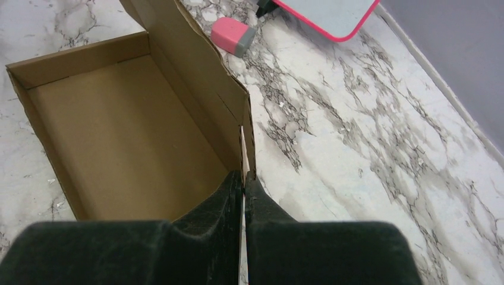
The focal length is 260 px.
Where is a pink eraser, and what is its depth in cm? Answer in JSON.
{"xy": [232, 35], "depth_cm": 33.1}
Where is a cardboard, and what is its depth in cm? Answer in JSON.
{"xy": [135, 101], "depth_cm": 26.8}
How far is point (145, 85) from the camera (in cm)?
27.9
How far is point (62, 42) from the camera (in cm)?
28.7
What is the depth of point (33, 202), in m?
0.210
